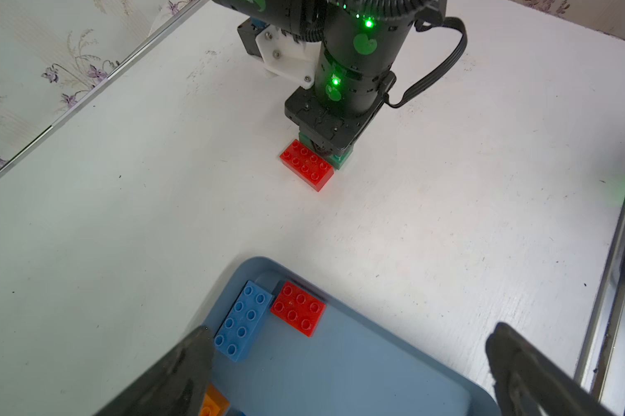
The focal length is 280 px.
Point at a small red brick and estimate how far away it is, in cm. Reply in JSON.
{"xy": [309, 166], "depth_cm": 34.7}
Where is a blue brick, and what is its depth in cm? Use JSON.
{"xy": [235, 337], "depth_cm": 27.7}
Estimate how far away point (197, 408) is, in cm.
8.5
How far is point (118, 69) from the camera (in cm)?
47.8
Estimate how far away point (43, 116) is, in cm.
42.9
